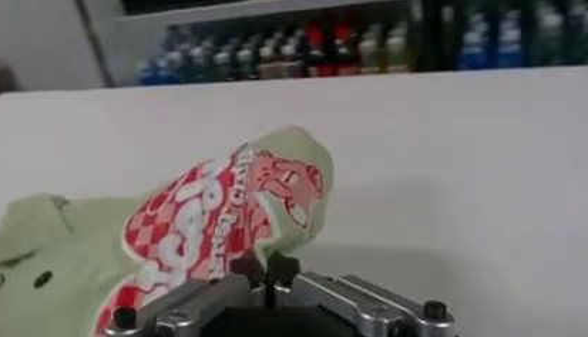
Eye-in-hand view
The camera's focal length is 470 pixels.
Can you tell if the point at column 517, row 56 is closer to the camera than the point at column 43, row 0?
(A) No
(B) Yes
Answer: (B)
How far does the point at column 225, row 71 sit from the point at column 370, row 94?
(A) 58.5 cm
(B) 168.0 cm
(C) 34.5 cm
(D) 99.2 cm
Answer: (D)
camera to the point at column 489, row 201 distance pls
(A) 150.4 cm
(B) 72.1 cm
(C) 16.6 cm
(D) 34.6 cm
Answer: (D)
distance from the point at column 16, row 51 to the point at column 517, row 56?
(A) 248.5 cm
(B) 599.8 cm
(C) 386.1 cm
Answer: (A)
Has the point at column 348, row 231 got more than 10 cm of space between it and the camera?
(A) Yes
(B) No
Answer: (A)
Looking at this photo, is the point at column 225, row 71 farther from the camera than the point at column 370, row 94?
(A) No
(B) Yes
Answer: (B)
